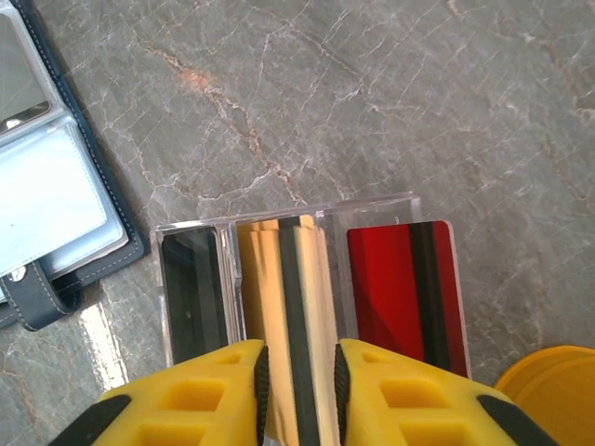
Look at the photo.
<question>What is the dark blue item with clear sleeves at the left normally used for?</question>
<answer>Storing and carrying cards.</answer>
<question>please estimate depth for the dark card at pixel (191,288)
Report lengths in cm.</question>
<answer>14.1 cm.</answer>
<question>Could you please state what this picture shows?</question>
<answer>A yellow gripper is positioned above a clear plastic organiser holding several striped cards, on a grey marbled surface with a dark blue card holder nearby.</answer>
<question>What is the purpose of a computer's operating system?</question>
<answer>It manages the computer's hardware and provides services for running programs.</answer>
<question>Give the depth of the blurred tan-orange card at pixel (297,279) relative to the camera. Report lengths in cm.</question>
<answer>13.2 cm.</answer>
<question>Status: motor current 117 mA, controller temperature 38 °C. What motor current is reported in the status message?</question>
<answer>117 mA.</answer>
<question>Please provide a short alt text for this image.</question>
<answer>Striped cards in a clear tray beneath a yellow gripper.</answer>
